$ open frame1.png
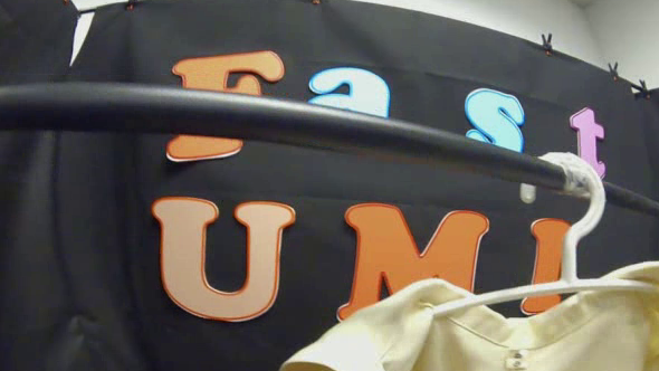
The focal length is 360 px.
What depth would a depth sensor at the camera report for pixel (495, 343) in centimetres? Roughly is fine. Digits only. 18
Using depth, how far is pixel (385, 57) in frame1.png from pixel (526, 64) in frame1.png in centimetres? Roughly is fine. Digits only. 44
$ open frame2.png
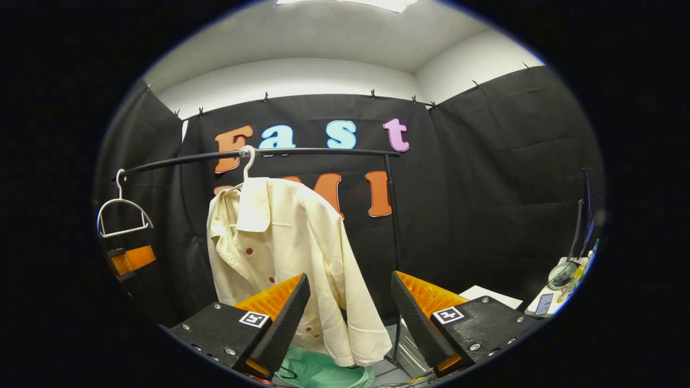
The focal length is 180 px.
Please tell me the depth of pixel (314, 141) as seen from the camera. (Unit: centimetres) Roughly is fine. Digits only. 105
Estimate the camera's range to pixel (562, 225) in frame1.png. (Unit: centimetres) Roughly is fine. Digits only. 75
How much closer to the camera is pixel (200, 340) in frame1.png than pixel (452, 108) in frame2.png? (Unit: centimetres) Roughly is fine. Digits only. 31
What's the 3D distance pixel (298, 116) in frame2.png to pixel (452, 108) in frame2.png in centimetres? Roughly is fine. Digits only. 120
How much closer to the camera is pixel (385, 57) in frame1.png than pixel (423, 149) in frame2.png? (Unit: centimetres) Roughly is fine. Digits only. 30
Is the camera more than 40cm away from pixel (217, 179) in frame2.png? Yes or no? Yes.
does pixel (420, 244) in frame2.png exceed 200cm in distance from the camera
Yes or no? No.
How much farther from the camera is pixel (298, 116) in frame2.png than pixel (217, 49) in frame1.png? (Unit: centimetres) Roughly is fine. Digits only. 17
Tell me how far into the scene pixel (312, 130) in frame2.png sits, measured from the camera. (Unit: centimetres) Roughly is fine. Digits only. 105
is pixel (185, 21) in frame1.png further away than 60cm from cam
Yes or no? Yes.
